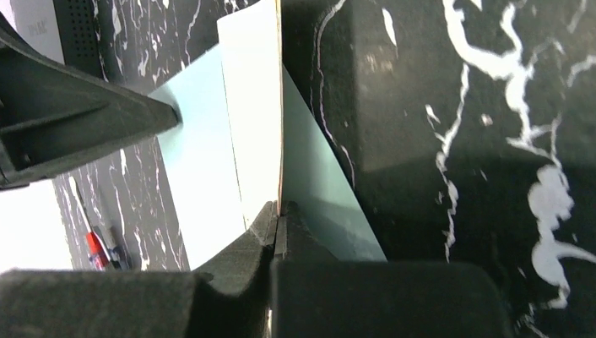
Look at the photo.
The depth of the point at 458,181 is 0.100 m.
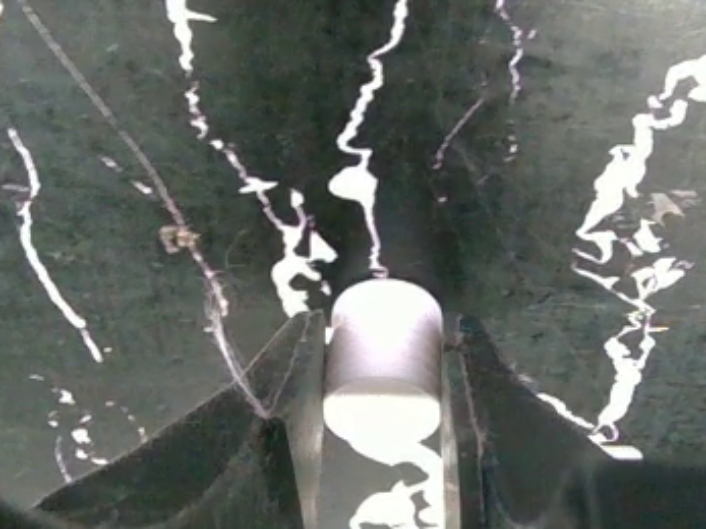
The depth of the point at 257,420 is 0.098 m.
